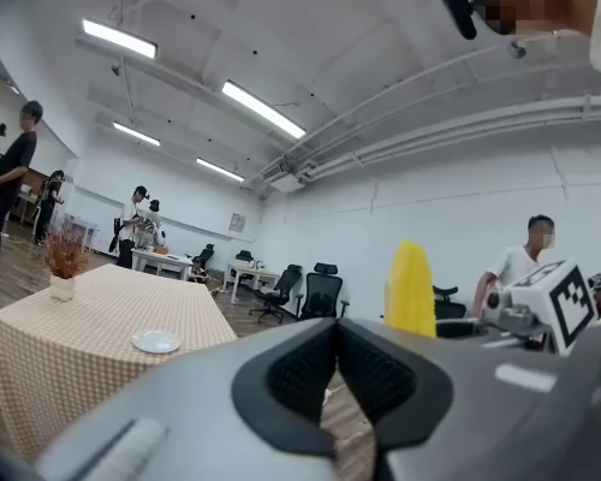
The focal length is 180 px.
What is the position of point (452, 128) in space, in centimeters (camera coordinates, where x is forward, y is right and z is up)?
(133.7, 162.2, 123.1)

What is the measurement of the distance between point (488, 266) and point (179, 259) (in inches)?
156.63

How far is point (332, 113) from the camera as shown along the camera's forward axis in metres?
2.660

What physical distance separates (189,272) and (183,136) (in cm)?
319.2

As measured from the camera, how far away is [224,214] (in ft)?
17.860

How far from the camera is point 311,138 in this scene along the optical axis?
328.4 centimetres

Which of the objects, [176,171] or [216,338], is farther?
[176,171]

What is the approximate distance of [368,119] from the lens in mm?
2499

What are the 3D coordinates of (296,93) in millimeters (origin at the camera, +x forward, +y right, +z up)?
(2397, -146, 2334)

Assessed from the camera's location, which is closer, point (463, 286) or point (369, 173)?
point (463, 286)

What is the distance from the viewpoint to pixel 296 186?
4158 mm

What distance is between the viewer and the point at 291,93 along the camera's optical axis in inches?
94.82

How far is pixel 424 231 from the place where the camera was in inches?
75.34

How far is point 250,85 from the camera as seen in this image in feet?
7.795

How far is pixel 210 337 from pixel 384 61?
3174 millimetres

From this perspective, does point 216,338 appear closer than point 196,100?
Yes

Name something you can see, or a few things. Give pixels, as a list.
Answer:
- plate [158,342]

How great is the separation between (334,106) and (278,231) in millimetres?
3202
